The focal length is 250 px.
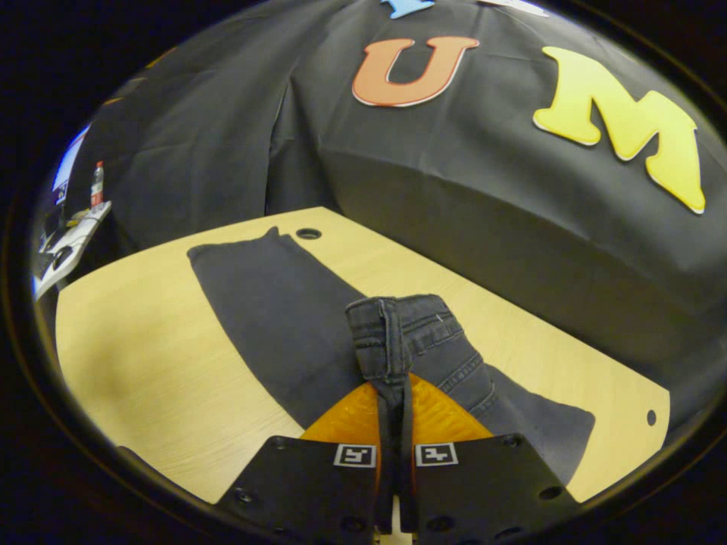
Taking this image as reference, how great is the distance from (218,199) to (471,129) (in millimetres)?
771

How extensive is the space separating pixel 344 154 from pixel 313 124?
17.9 cm

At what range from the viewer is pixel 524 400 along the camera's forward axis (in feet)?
0.65

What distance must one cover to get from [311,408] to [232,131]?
0.86 metres

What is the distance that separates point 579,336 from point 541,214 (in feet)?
0.92

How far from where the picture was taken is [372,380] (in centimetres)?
12.7

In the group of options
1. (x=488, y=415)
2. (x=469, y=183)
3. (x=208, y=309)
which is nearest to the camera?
(x=488, y=415)

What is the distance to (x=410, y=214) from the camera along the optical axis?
1.623 feet

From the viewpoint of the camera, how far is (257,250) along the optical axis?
1.321ft

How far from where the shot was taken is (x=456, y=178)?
0.39m

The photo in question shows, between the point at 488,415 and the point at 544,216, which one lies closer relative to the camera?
the point at 488,415

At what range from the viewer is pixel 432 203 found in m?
0.44

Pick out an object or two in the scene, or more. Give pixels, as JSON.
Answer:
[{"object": "wooden table", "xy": [149, 356]}, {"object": "waist", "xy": [399, 325]}]

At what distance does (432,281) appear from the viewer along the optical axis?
428mm

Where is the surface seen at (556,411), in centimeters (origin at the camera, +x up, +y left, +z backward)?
(-19.0, -22.4, -17.4)

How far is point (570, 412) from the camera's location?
0.17 metres

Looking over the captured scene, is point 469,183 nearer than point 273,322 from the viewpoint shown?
No

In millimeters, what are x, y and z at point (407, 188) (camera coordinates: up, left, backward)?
(198, -86, -467)
